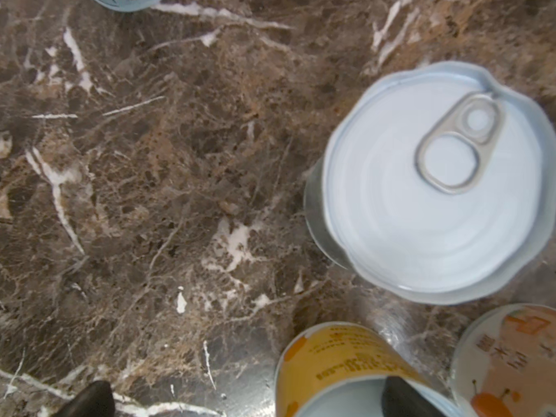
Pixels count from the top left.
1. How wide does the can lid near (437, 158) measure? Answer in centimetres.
About 7.0 cm.
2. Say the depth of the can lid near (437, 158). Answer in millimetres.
It's 93 mm away.
